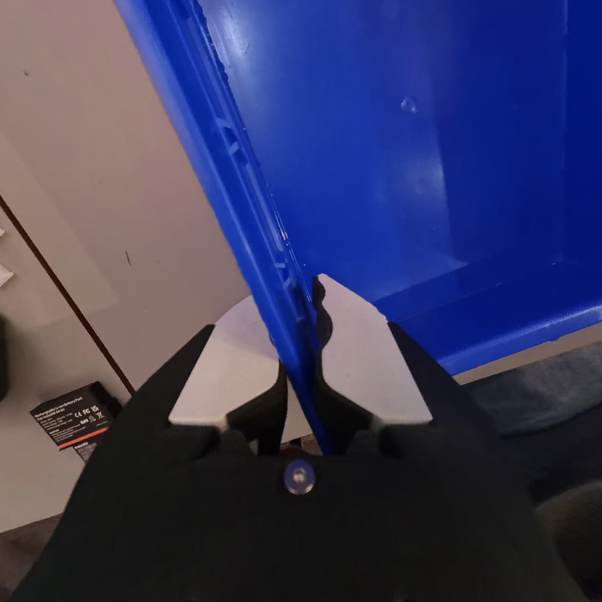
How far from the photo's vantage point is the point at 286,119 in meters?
0.14

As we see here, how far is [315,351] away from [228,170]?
74mm

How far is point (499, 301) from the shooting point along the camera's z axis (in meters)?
0.17

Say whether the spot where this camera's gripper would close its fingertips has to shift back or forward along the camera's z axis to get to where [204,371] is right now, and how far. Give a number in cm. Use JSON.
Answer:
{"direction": "back", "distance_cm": 6.8}

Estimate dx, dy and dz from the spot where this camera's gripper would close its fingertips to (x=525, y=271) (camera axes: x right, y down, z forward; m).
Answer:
(0.160, -0.010, 0.038)

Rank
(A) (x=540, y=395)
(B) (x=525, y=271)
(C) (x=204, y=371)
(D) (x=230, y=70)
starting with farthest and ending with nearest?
1. (A) (x=540, y=395)
2. (B) (x=525, y=271)
3. (D) (x=230, y=70)
4. (C) (x=204, y=371)

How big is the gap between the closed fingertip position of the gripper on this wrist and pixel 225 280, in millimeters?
57

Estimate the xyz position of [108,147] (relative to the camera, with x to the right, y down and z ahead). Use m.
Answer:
(-0.105, -0.084, 0.138)

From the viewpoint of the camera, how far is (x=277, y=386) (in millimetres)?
71

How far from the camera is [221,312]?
0.577ft

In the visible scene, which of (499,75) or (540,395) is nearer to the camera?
(499,75)

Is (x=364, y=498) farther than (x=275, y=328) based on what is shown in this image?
No

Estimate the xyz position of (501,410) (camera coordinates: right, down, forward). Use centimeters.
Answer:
(22.8, 12.4, 28.7)

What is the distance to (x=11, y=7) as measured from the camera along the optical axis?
11.7 centimetres

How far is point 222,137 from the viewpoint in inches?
2.92

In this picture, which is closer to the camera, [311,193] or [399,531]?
[399,531]

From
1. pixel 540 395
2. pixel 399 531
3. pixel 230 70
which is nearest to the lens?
pixel 399 531

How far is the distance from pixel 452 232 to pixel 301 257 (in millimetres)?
103

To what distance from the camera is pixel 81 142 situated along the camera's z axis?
136mm

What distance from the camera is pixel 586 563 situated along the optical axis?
0.19 meters

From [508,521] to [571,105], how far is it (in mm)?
219

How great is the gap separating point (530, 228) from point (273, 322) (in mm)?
198

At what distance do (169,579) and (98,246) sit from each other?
0.568 ft

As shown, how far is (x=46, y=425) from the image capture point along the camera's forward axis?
19.4 centimetres

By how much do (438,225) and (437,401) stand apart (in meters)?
0.14

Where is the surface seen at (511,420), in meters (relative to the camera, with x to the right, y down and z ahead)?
(0.240, 0.136, 0.288)

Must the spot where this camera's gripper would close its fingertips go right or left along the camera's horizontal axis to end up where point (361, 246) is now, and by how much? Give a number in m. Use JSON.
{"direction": "right", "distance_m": 0.039}
